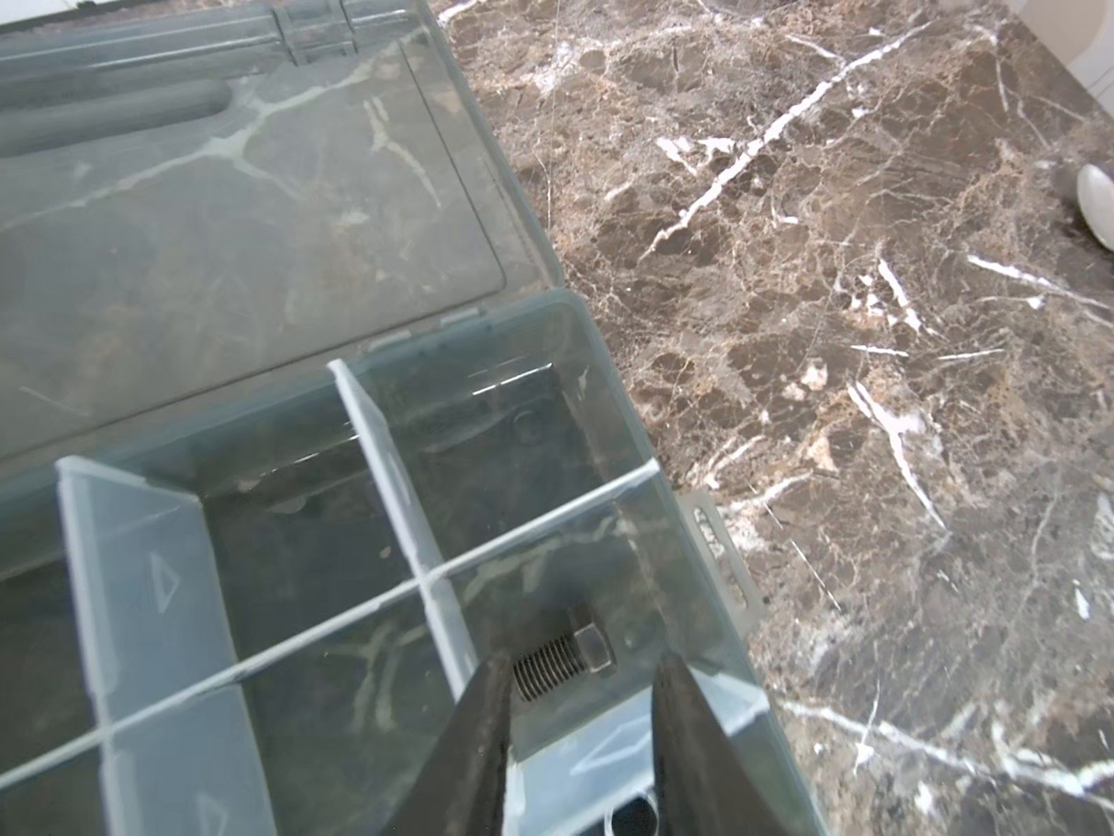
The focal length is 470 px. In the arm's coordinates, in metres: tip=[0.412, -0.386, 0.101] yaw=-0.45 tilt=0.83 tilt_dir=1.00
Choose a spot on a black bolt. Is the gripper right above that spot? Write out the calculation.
Black bolt: pixel (593, 646)
Where the gripper would land: (547, 651)
Error right in the picture ≈ 0.017 m
Error up in the picture ≈ 0.001 m
Picture right, in the arm's axes = (cos(yaw), sin(yaw)) = (cos(-0.45), sin(-0.45)) = (0.900, -0.435)
Picture up, in the arm's axes = (-sin(yaw), cos(yaw)) = (0.435, 0.900)
Move = error right * picture right + error up * picture up = 0.017 * (0.900, -0.435) + 0.001 * (0.435, 0.900) = (0.016, -0.006) m
Goal = tip + move = (0.412, -0.386) + (0.016, -0.006) = (0.428, -0.392) m
Distance to move = sqrt(0.016^2 + (-0.006)^2) = 0.017 m
Lined up (within 0.02 m)? 0.017 < 0.02, so yes
